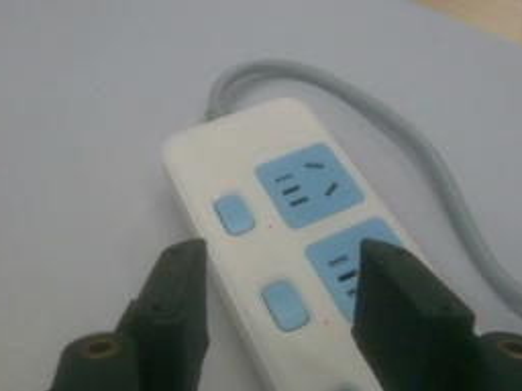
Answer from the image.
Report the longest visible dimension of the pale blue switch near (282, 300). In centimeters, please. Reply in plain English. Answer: The estimate for the length of the pale blue switch near (282, 300) is 1.7 cm.
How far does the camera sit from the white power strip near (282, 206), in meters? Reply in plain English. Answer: Relative to the camera, the white power strip near (282, 206) sits at a depth of 0.173 m.
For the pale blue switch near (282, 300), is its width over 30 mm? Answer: No.
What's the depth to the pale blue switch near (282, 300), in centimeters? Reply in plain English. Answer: Along the camera's viewing axis, the pale blue switch near (282, 300) is 15.3 cm out.
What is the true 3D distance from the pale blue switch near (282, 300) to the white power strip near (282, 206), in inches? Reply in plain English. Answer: The distance of the pale blue switch near (282, 300) from the white power strip near (282, 206) is about 1.6 in.
